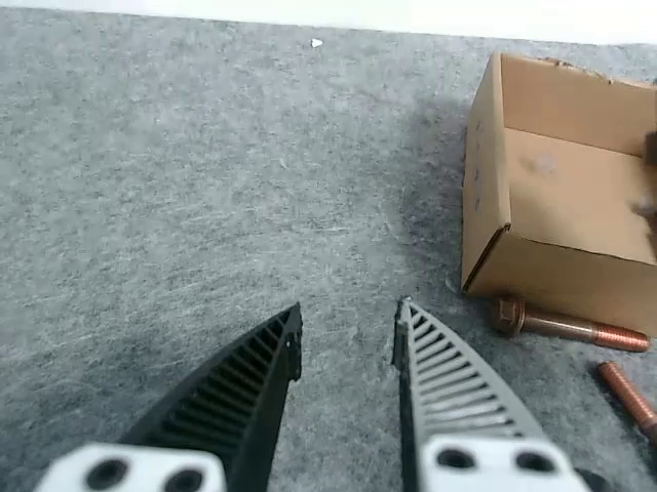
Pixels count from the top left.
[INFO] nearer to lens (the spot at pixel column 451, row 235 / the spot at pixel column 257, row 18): The spot at pixel column 451, row 235.
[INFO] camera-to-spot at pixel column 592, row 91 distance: 11.5 inches.
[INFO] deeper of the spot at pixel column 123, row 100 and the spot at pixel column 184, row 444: The spot at pixel column 123, row 100.
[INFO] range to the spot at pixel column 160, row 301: 8.1 inches.
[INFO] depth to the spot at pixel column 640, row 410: 7.5 inches.
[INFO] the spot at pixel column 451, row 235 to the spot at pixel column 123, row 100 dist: 8.7 inches.
